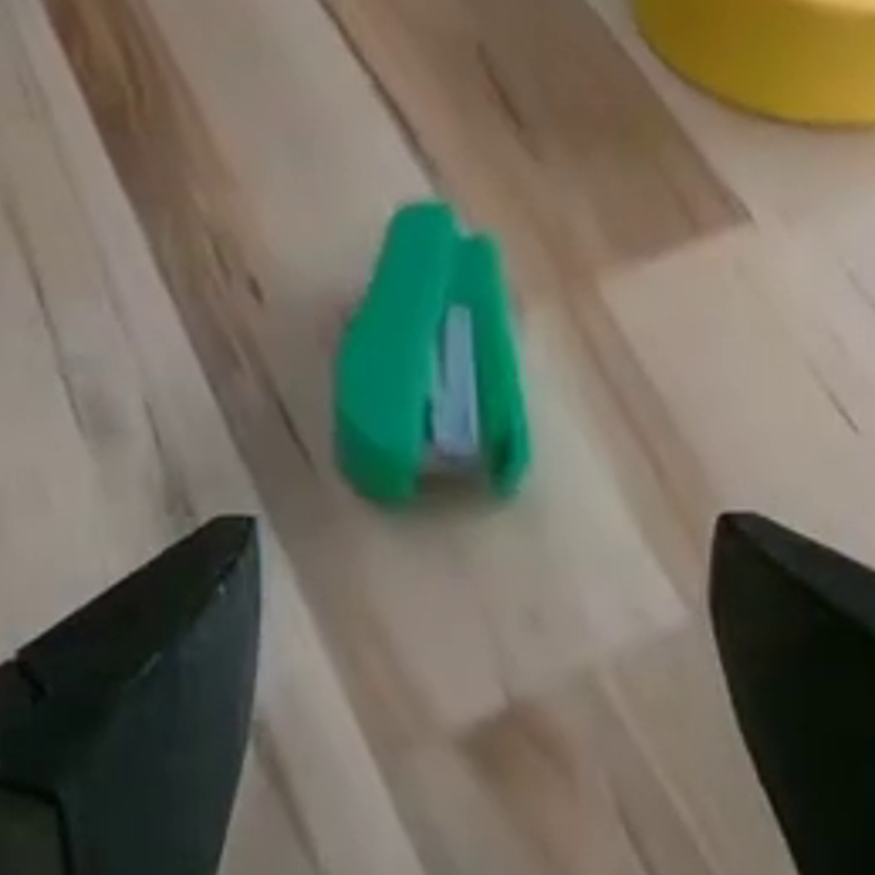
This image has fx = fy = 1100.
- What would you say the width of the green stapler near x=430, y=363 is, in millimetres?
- 23 millimetres
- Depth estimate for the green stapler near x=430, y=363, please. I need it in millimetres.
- 140 millimetres
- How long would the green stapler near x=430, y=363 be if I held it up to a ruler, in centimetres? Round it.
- 4 centimetres
